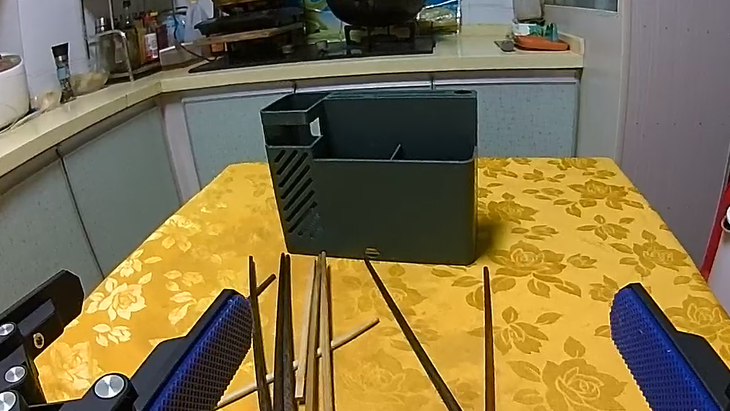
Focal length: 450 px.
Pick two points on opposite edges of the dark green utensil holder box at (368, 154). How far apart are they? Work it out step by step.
Real span ≈ 17.1 cm
Edges: (368, 257), (369, 90)
Span in the image = √((369 - 368)² + (257 - 90)²) = 167 px
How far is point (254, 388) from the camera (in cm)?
28.7
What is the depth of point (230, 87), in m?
1.123
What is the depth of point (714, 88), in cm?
82.5
